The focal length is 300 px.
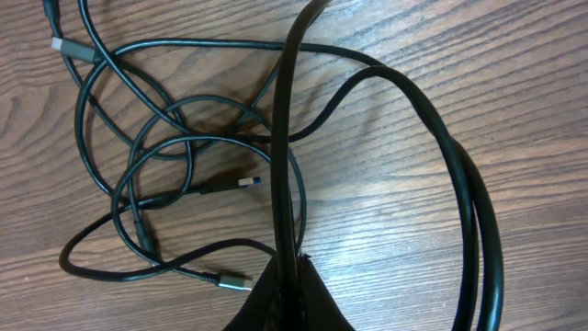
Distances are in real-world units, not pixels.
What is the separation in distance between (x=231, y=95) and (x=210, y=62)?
0.026 m

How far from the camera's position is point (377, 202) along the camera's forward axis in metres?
0.232

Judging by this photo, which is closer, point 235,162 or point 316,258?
point 235,162

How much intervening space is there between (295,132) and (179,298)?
0.184 metres

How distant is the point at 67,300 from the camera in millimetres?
273

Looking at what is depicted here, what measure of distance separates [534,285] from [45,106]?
415 millimetres

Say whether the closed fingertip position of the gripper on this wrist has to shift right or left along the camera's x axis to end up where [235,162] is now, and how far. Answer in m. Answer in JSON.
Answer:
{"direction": "left", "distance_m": 0.044}

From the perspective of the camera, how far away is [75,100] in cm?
21.3

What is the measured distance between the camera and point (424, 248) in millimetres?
244

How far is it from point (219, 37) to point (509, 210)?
25.1 centimetres

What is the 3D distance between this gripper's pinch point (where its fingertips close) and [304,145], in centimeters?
13.3

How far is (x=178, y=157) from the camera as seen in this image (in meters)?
0.222

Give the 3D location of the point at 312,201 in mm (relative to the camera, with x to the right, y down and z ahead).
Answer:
(14, 28, 234)

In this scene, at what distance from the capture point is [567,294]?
255 mm

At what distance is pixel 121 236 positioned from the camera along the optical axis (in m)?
0.229

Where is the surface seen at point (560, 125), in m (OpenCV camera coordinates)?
(0.188, -0.029, 0.209)

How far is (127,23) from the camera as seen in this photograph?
0.196 m

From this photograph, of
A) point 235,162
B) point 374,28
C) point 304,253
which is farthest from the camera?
point 304,253

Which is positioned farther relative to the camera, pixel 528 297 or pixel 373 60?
pixel 528 297

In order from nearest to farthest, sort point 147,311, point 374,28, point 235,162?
point 374,28 → point 235,162 → point 147,311

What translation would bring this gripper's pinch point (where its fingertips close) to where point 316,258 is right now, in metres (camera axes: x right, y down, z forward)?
(0.019, 0.044, 0.155)

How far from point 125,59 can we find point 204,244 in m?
0.151

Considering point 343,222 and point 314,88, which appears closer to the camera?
point 314,88

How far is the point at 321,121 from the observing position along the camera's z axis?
0.690ft

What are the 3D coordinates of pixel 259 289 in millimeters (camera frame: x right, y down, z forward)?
(-8, 29, 71)

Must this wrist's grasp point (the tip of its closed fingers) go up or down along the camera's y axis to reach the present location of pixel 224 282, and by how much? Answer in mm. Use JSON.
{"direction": "down", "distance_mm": 65}

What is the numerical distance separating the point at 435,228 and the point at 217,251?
179 millimetres
